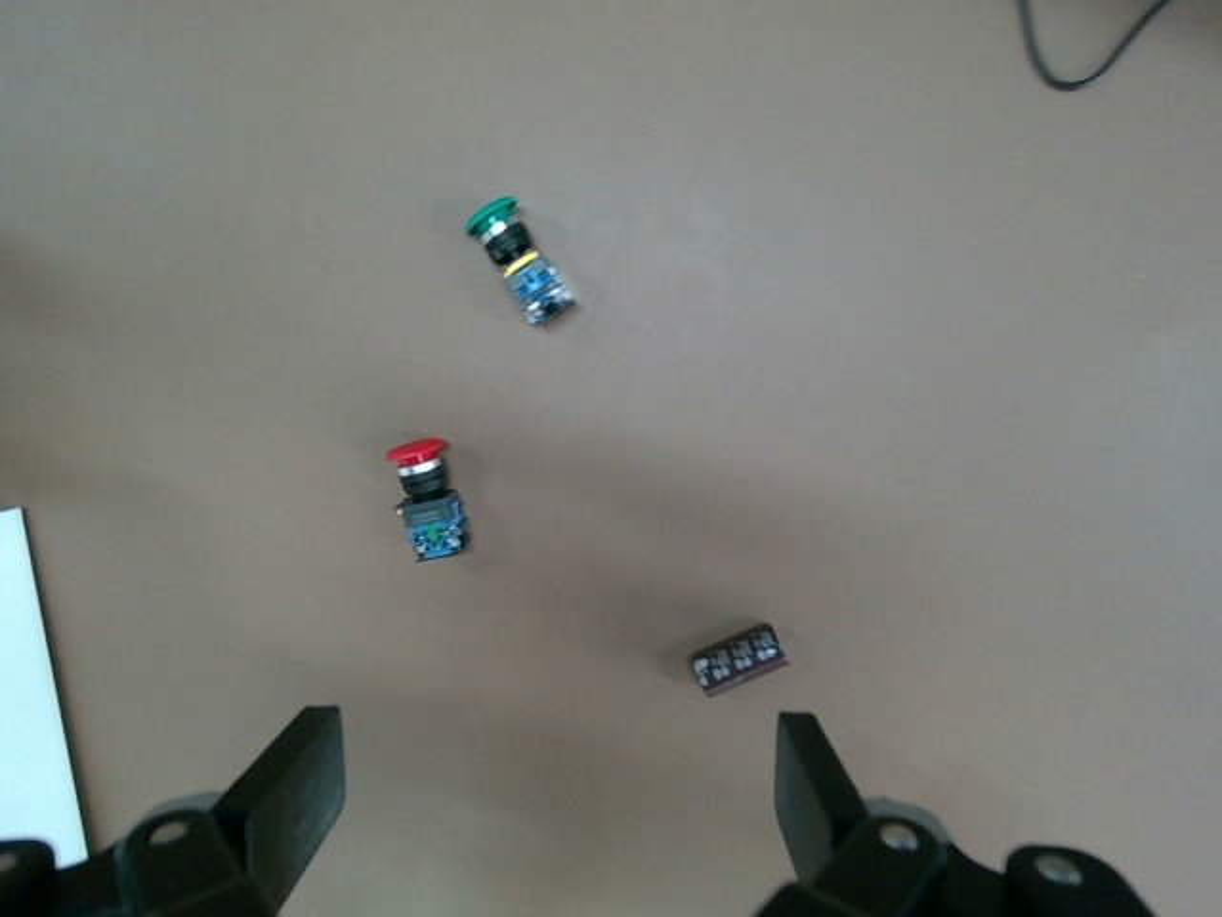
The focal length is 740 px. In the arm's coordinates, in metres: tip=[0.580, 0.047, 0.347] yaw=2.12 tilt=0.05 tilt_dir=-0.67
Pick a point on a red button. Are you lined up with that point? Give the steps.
Red button: at (422, 449)
Where the gripper would land: (617, 480)
Error right in the picture ≈ -0.127 m
Error up in the picture ≈ 0.026 m
Picture right, in the arm's axes = (cos(yaw), sin(yaw)) = (cos(2.12), sin(2.12)) = (-0.522, 0.853)
Picture up, in the arm's axes = (-sin(yaw), cos(yaw)) = (-0.853, -0.522)
Move = error right · picture right + error up · picture up = -0.127 · (-0.522, 0.853) + 0.026 · (-0.853, -0.522) = (0.044, -0.122) m
New position = tip + move = (0.580, 0.047) + (0.044, -0.122) = (0.624, -0.075) m
Length of the move = √(0.044² + (-0.122)²) = 0.130 m
Lined up (within 0.02 m)? 0.130 ≥ 0.02, so no
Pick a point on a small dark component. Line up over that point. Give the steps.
Small dark component: at (736, 660)
Where the gripper would land: (617, 480)
Error right in the picture ≈ 0.080 m
Error up in the picture ≈ -0.122 m
Picture right, in the arm's axes = (cos(yaw), sin(yaw)) = (cos(2.12), sin(2.12)) = (-0.522, 0.853)
Picture up, in the arm's axes = (-sin(yaw), cos(yaw)) = (-0.853, -0.522)
Move = error right · picture right + error up · picture up = 0.080 · (-0.522, 0.853) + (-0.122) · (-0.853, -0.522) = (0.062, 0.132) m
New position = tip + move = (0.580, 0.047) + (0.062, 0.132) = (0.642, 0.179) m
Length of the move = √(0.062² + 0.132²) = 0.146 m
Lined up already (within 0.02 m)? 0.146 ≥ 0.02, so no
